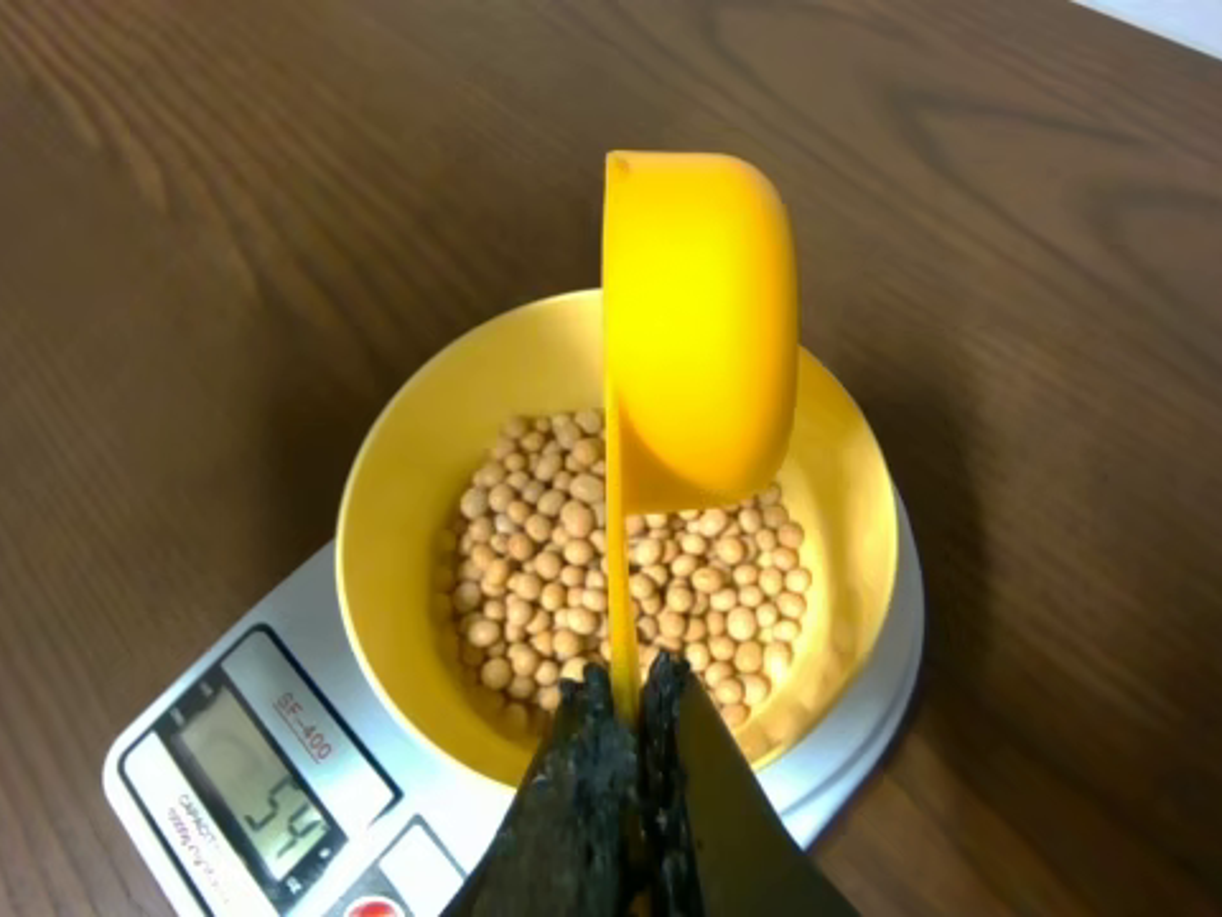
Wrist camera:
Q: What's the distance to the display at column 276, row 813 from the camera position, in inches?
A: Roughly 8 inches.
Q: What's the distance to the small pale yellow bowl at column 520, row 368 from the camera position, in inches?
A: Roughly 8 inches.
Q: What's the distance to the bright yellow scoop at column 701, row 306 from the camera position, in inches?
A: Roughly 5 inches.
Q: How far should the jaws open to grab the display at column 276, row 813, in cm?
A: It's about 2 centimetres across.
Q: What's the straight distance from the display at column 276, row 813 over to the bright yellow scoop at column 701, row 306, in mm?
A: About 182 millimetres apart.
